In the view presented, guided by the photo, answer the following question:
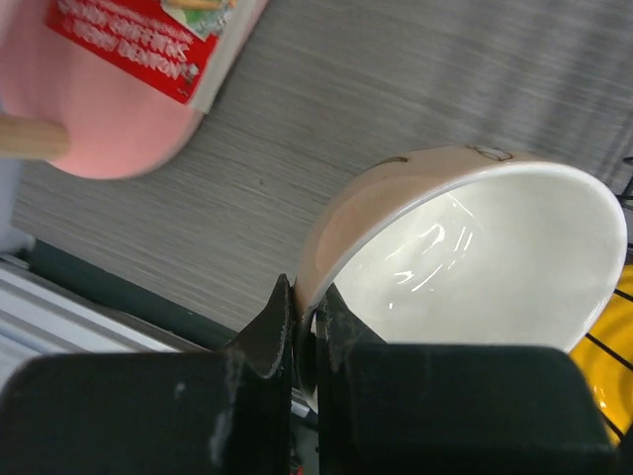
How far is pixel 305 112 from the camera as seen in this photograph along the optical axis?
29.9cm

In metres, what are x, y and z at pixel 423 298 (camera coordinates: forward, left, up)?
(0.174, -0.048, -0.026)

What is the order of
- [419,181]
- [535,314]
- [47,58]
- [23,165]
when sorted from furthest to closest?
[23,165] → [47,58] → [535,314] → [419,181]

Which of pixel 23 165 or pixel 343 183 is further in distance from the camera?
pixel 23 165

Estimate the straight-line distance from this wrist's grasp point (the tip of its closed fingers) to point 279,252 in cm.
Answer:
17.1

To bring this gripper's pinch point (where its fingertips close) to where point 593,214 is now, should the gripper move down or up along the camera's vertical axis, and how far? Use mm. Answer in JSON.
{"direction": "up", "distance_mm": 26}

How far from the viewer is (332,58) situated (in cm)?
29.1

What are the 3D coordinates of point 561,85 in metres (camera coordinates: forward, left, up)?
(0.268, -0.170, 0.108)

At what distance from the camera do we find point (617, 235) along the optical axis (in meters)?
0.12

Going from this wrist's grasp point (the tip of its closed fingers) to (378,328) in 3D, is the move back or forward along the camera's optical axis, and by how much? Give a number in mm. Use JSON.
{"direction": "forward", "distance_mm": 21}

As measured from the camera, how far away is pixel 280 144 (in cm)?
30.6

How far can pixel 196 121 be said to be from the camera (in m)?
0.29

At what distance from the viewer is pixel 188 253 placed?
0.33m

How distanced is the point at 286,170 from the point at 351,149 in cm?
5.4

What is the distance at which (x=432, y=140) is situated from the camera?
28.7 cm

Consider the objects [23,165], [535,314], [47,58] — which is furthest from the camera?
[23,165]

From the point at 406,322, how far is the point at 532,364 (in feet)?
0.47

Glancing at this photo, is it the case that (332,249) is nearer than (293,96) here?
Yes

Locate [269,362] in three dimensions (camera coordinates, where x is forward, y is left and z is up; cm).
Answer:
(7.4, 0.9, -2.3)

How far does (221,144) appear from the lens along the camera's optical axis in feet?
1.03

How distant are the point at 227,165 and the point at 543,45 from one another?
246mm

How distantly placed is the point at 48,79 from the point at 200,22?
138 mm

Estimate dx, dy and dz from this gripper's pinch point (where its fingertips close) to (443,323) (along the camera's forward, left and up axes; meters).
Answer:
(0.022, -0.059, -0.019)

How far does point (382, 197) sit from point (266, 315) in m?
0.04

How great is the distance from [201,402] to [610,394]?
10.86 inches

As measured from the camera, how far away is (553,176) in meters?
0.11

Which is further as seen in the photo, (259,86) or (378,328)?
(259,86)
